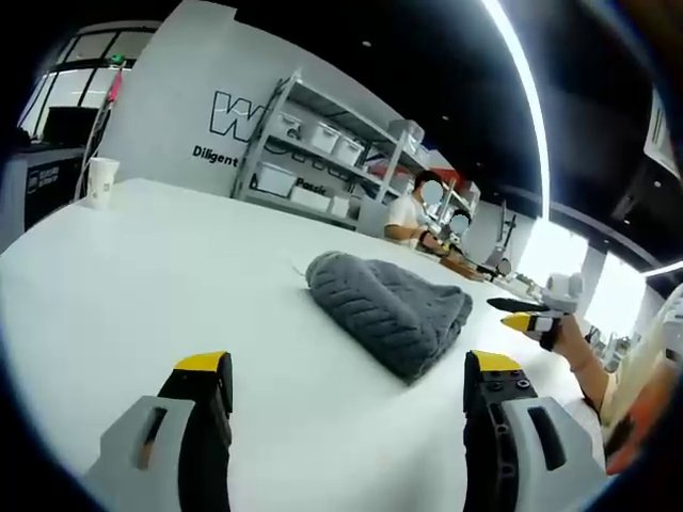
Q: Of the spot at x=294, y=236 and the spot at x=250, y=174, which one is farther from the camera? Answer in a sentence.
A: Depth comparison of the spot at x=250, y=174 and the spot at x=294, y=236: the farther is the spot at x=250, y=174.
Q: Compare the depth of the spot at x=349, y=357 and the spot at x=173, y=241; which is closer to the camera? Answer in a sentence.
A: The spot at x=349, y=357 and the spot at x=173, y=241 differ in depth, and the closer of them is the spot at x=349, y=357.
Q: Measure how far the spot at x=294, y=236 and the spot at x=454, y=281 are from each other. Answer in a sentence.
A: A string stretched from the spot at x=294, y=236 to the spot at x=454, y=281 would measure 69.8 cm.
